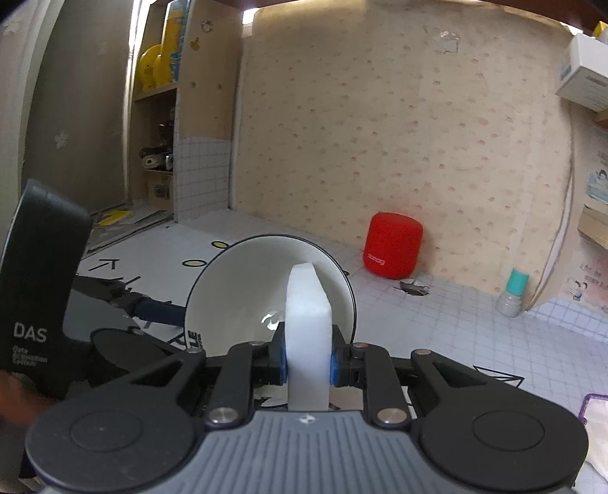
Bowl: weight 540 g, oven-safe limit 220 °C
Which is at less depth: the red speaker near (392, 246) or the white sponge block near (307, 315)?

The white sponge block

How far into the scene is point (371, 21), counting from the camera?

Around 33.1 centimetres

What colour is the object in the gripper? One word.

White

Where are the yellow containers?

The yellow containers are on the shelf at the upper left.

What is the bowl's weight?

540 g

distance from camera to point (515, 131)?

Around 27.8 centimetres

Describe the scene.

A black and grey gripper holds a white block in front of a white bowl with a dark rim. Behind it, a red cylindrical object and a small teal-capped bottle stand on a white gridded surface. There is a beige patterned wall at the back and a shelf with yellow containers on the left.

